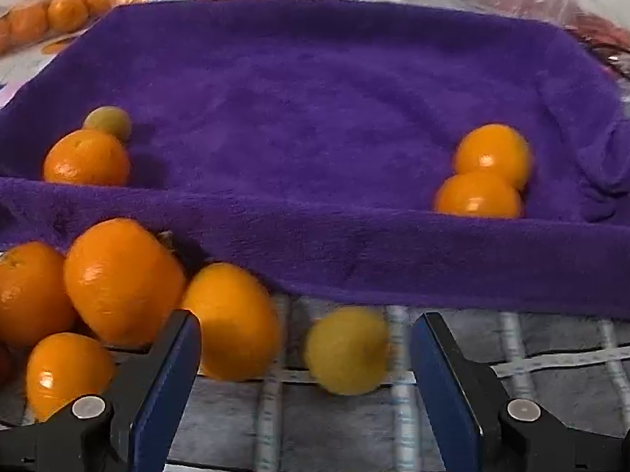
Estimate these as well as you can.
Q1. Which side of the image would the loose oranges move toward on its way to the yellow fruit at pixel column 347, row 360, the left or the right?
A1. Right

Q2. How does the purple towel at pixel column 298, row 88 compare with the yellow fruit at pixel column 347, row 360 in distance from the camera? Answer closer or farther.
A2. Farther

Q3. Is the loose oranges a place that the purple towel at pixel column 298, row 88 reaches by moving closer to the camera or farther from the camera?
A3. Closer

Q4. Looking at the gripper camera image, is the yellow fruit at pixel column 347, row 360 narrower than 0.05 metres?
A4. Yes

